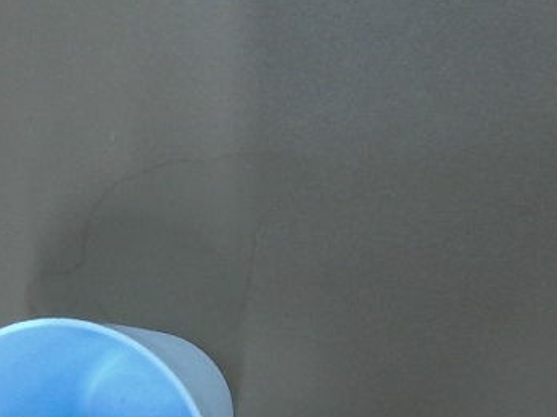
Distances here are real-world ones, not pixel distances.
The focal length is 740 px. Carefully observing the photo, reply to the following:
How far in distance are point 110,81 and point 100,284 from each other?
7.1 centimetres

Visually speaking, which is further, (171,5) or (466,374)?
(171,5)

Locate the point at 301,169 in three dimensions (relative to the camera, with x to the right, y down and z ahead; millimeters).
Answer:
(8, -13, 255)

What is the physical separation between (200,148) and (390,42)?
0.074 meters

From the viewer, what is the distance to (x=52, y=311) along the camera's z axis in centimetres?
26.1

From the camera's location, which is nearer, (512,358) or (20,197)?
(512,358)

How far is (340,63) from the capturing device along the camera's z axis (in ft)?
0.841

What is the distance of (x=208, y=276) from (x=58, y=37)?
0.325ft

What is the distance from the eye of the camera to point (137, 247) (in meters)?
0.259

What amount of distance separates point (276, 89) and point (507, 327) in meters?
0.112

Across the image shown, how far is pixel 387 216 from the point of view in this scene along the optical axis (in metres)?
0.250

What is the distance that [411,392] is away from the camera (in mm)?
244

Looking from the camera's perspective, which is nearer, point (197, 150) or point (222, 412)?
point (222, 412)

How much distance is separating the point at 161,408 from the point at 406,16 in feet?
0.514

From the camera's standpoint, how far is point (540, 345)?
241 millimetres

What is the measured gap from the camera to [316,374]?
24.9 centimetres

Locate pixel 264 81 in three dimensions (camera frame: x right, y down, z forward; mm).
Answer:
(-5, -44, 259)

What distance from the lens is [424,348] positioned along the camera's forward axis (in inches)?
9.65

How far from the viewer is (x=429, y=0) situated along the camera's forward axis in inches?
10.02

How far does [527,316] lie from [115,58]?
16.6 centimetres

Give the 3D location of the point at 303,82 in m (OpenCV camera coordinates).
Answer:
(0.009, -0.043, 0.257)
